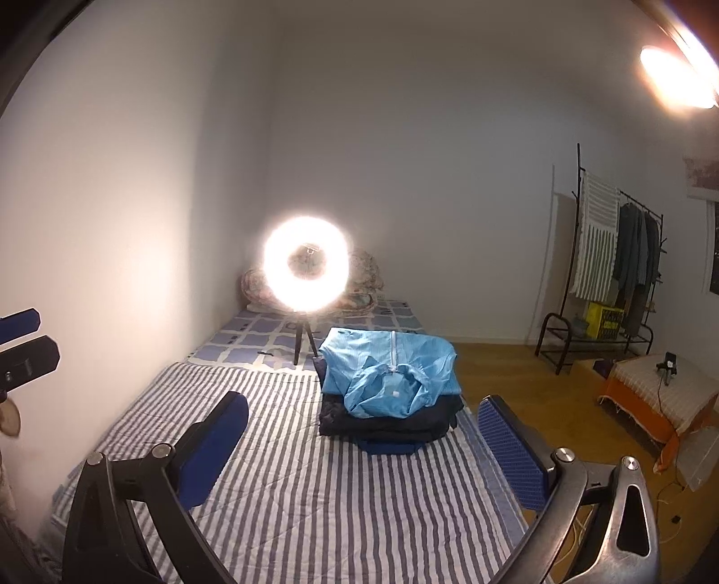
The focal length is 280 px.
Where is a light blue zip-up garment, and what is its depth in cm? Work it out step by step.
Pixel: (393, 373)
Endpoints: (327, 371), (456, 379)
Apparent span = √((456 - 327)² + (379 - 371)²) = 129 px
Real span ≈ 28.9 cm
Distance = focal length × real span / apparent span = 280 × 28.9 / 129 = 62.7 cm
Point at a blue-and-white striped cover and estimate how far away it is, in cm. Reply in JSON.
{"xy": [298, 506], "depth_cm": 40.2}
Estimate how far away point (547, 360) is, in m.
1.817
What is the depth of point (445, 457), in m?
0.522
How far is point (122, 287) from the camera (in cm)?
55.6
